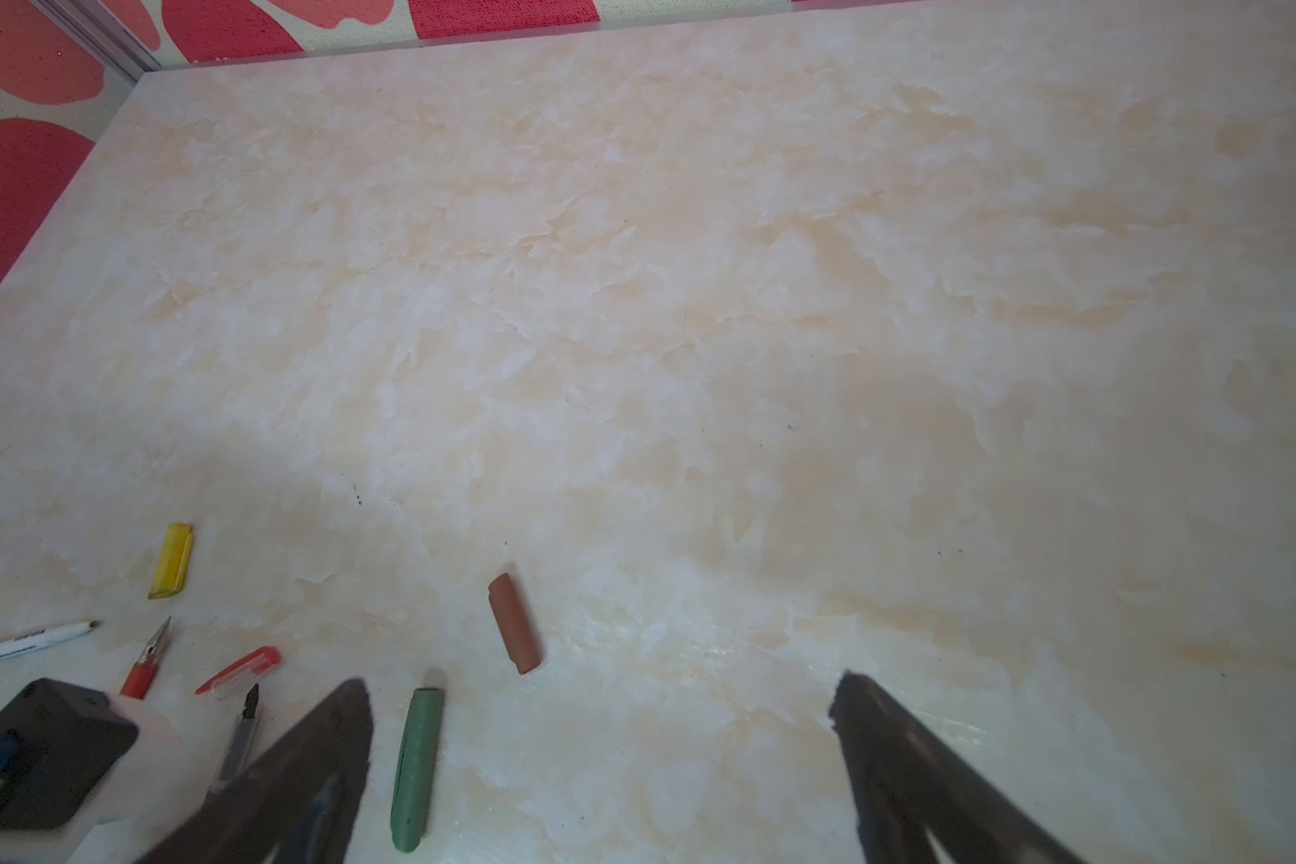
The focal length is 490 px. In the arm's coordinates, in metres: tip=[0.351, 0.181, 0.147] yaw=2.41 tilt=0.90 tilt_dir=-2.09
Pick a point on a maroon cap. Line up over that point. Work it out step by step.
Maroon cap: at (514, 622)
Spot straight below the gripper: (679, 682)
Offset right in the image ≈ -0.077 m
Offset up in the image ≈ 0.023 m
Image right, in the arm's axes = (cos(yaw), sin(yaw)) = (cos(2.41), sin(2.41)) = (-0.744, 0.668)
Image up, in the arm's axes = (-sin(yaw), cos(yaw)) = (-0.668, -0.744)
Move = offset right × image right + offset up × image up = -0.077 × (-0.744, 0.668) + 0.023 × (-0.668, -0.744) = (0.042, -0.069) m
Goal = tip + move = (0.351, 0.181) + (0.042, -0.069) = (0.393, 0.112) m
Length of the move = √(0.042² + (-0.069)²) = 0.081 m
Lined up to begin with (within 0.02 m)? 0.081 ≥ 0.02, so no
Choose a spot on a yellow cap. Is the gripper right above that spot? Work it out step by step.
Yellow cap: at (171, 561)
Spot straight below the gripper: (679, 682)
Offset right in the image ≈ -0.306 m
Offset up in the image ≈ 0.057 m
Image right, in the arm's axes = (cos(yaw), sin(yaw)) = (cos(2.41), sin(2.41)) = (-0.744, 0.668)
Image up, in the arm's axes = (-sin(yaw), cos(yaw)) = (-0.668, -0.744)
Move = offset right × image right + offset up × image up = -0.306 × (-0.744, 0.668) + 0.057 × (-0.668, -0.744) = (0.190, -0.247) m
Goal = tip + move = (0.351, 0.181) + (0.190, -0.247) = (0.541, -0.066) m
Length of the move = √(0.190² + (-0.247)²) = 0.312 m
Lined up (within 0.02 m)? 0.312 ≥ 0.02, so no
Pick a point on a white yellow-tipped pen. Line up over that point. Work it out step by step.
White yellow-tipped pen: at (13, 646)
Spot straight below the gripper: (679, 682)
Offset right in the image ≈ -0.421 m
Offset up in the image ≈ 0.012 m
Image right, in the arm's axes = (cos(yaw), sin(yaw)) = (cos(2.41), sin(2.41)) = (-0.744, 0.668)
Image up, in the arm's axes = (-sin(yaw), cos(yaw)) = (-0.668, -0.744)
Move = offset right × image right + offset up × image up = -0.421 × (-0.744, 0.668) + 0.012 × (-0.668, -0.744) = (0.305, -0.290) m
Goal = tip + move = (0.351, 0.181) + (0.305, -0.290) = (0.656, -0.109) m
Length of the move = √(0.305² + (-0.290)²) = 0.421 m
Lined up to begin with (within 0.02 m)? 0.421 ≥ 0.02, so no
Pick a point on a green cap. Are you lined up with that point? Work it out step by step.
Green cap: at (416, 765)
Spot straight below the gripper: (679, 682)
Offset right in the image ≈ -0.119 m
Offset up in the image ≈ -0.033 m
Image right, in the arm's axes = (cos(yaw), sin(yaw)) = (cos(2.41), sin(2.41)) = (-0.744, 0.668)
Image up, in the arm's axes = (-sin(yaw), cos(yaw)) = (-0.668, -0.744)
Move = offset right × image right + offset up × image up = -0.119 × (-0.744, 0.668) + (-0.033) × (-0.668, -0.744) = (0.111, -0.055) m
Goal = tip + move = (0.351, 0.181) + (0.111, -0.055) = (0.462, 0.126) m
Length of the move = √(0.111² + (-0.055)²) = 0.124 m
Lined up (within 0.02 m)? 0.124 ≥ 0.02, so no
